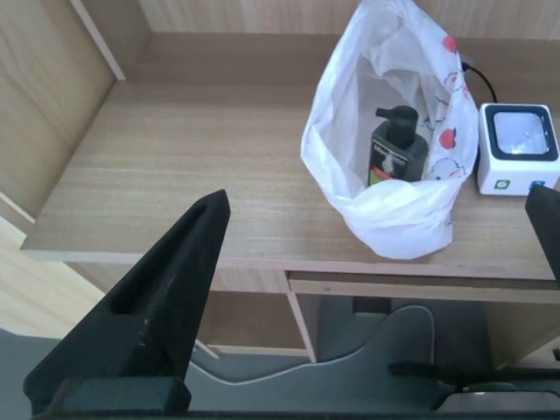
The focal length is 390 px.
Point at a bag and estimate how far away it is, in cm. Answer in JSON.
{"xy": [393, 68], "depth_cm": 60.0}
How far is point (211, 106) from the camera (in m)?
0.608
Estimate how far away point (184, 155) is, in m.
0.551
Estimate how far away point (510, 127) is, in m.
0.492
